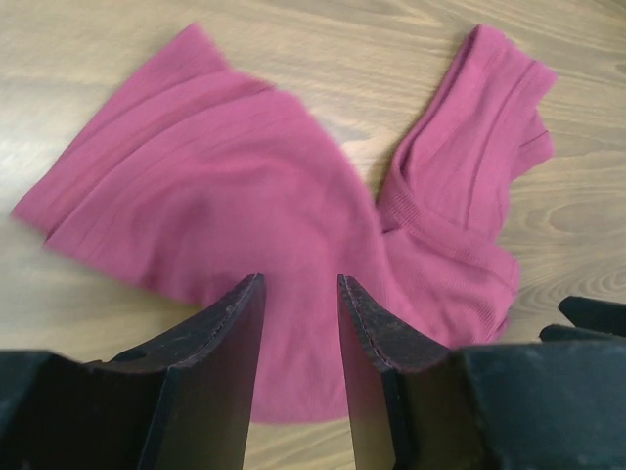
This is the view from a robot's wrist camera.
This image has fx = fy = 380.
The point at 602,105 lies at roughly 14.0 inches from the camera.
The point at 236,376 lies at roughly 3.8 inches from the camera.
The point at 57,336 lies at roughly 7.0 inches from the camera.
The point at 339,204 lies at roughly 8.1 inches from the camera.
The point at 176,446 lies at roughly 2.5 inches from the camera.
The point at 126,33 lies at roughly 7.0 inches from the camera.
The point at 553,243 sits 13.4 inches from the camera.
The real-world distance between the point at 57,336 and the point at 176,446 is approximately 6.0 inches.
